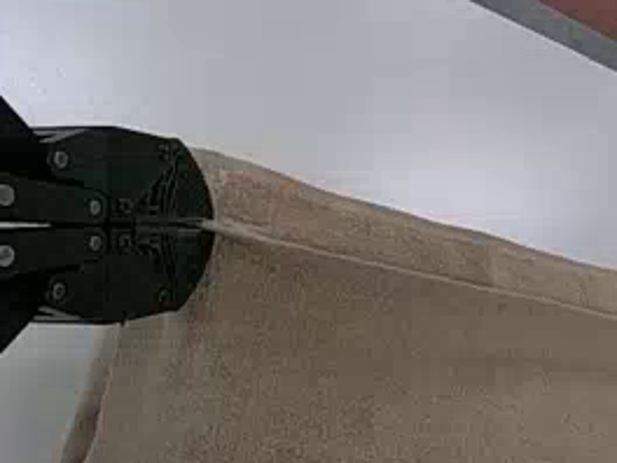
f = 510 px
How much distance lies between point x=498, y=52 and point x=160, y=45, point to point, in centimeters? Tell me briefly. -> From point x=498, y=52 to point x=160, y=45 it is 29.4 cm.
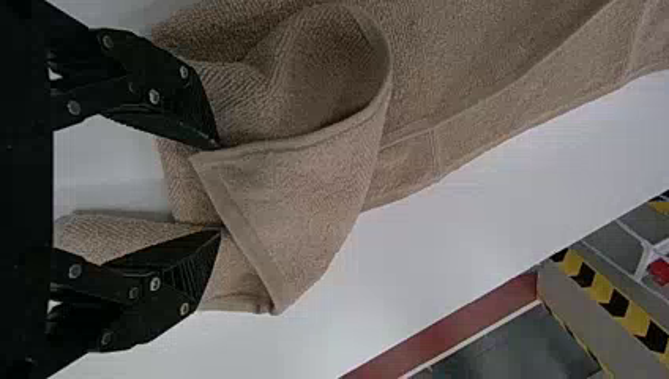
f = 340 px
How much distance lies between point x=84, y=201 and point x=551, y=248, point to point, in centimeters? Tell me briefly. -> From point x=84, y=201 to point x=551, y=248 it is 52.2 cm.
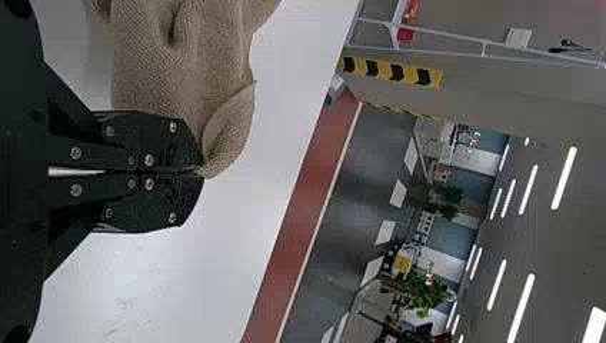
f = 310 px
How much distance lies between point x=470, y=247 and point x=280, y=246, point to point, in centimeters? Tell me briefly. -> From point x=470, y=247 to point x=280, y=246 it is 1346.3 cm.
